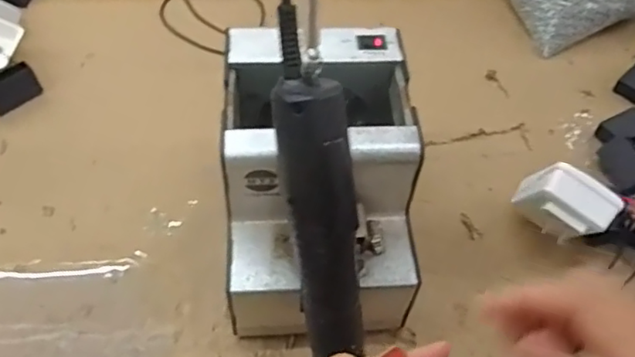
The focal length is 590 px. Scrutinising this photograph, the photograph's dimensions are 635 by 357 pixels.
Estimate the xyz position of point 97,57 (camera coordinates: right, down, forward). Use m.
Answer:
(-0.223, -0.123, 0.603)

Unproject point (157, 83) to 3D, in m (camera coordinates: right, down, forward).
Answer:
(-0.160, -0.095, 0.593)

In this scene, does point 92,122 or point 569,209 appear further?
point 92,122

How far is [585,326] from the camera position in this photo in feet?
0.82

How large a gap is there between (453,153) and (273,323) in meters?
0.23

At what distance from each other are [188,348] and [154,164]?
18.0 cm

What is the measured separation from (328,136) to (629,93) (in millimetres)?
431

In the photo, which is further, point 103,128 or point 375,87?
point 103,128

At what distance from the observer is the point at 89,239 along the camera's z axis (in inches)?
18.83

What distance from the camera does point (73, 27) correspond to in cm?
62.3

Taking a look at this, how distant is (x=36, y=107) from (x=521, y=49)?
0.49m

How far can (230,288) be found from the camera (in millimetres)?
376

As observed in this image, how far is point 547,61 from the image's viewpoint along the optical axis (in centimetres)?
62.3

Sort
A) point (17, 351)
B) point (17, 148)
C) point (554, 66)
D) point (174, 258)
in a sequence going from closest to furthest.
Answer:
point (17, 351) → point (174, 258) → point (17, 148) → point (554, 66)

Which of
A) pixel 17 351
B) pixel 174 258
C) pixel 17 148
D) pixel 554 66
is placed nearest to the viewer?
pixel 17 351

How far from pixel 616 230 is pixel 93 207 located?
42.5cm

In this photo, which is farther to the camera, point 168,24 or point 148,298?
point 168,24

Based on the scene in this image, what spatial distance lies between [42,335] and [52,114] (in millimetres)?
221

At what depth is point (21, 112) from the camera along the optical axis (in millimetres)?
553

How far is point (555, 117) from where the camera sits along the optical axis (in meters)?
0.58

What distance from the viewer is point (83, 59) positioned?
59.8cm

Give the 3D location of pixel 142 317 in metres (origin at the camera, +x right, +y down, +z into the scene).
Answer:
(-0.130, 0.103, 0.440)

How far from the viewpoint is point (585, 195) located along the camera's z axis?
0.42 metres
